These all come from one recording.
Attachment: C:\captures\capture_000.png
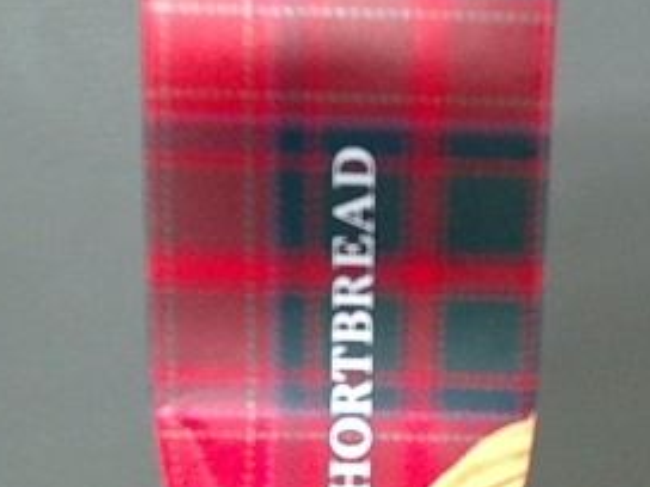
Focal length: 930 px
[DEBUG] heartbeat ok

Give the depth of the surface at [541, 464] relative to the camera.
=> 20.7 in.
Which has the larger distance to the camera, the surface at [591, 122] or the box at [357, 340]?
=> The surface at [591, 122].
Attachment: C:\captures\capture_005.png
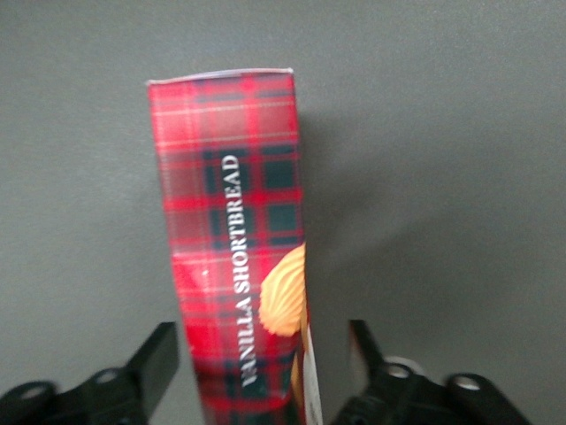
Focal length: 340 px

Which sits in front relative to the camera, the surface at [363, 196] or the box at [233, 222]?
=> The box at [233, 222].
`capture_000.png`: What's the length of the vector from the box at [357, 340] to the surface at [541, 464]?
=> 18.7 in.
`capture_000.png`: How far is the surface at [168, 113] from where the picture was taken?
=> 3.3 in.
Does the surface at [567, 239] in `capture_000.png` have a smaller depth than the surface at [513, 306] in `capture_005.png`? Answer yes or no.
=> No.
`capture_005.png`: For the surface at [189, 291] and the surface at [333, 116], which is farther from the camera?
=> The surface at [333, 116].
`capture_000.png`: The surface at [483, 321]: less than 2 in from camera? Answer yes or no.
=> No.
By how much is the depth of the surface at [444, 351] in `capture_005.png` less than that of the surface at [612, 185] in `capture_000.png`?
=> 10.5 in.
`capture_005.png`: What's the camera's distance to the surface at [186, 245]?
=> 4.0 in.
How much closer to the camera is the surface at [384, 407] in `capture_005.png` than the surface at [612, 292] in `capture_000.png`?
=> 16.5 in.
